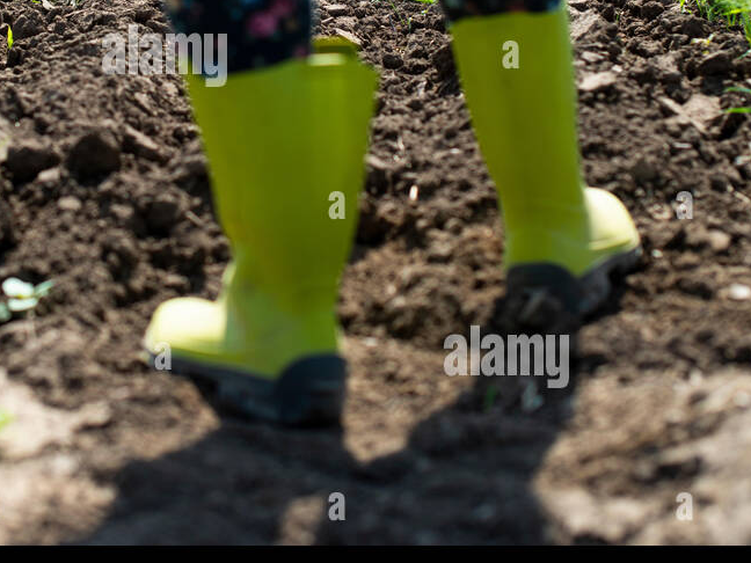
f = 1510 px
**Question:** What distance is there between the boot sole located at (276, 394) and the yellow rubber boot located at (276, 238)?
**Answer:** around 14 centimetres

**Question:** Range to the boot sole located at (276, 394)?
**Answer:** around 125 centimetres

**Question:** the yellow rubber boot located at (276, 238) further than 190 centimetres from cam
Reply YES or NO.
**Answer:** NO

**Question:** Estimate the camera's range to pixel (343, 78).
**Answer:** around 121 centimetres

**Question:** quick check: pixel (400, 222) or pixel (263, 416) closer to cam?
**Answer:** pixel (263, 416)

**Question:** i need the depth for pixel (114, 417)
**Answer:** around 128 centimetres

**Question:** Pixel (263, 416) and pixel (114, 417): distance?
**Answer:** around 13 centimetres

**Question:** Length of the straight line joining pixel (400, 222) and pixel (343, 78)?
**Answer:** around 44 centimetres

